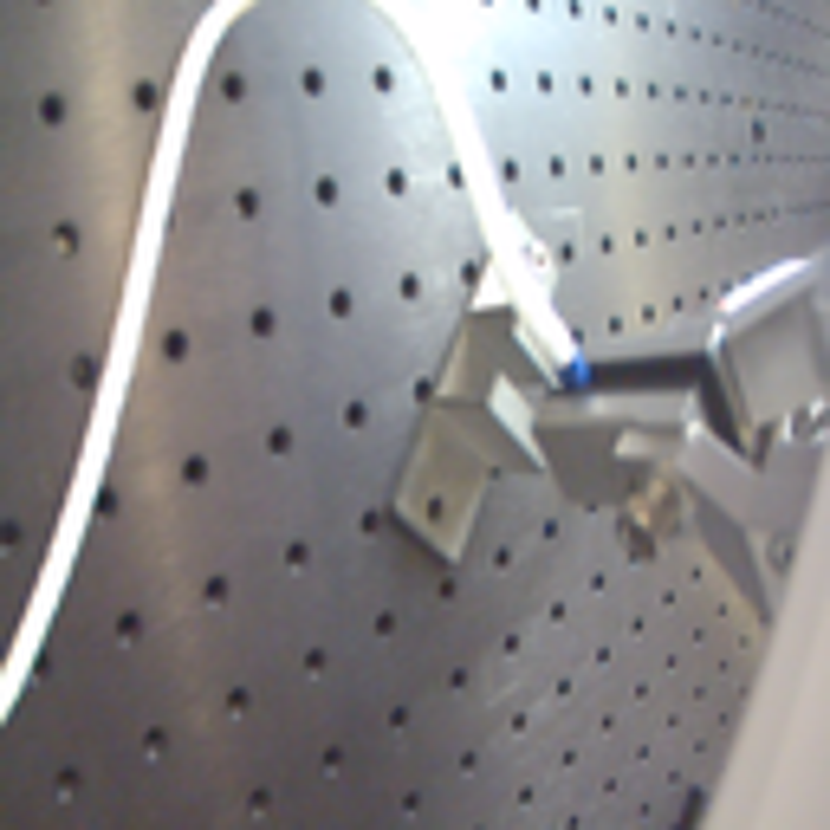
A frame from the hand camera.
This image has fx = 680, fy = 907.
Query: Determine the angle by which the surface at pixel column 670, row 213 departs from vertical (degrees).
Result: 90
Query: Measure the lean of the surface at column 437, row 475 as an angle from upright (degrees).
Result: 89
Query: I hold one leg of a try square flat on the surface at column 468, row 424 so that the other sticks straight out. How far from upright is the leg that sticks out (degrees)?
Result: 89
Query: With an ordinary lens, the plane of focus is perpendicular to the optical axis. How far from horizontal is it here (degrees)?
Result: 36
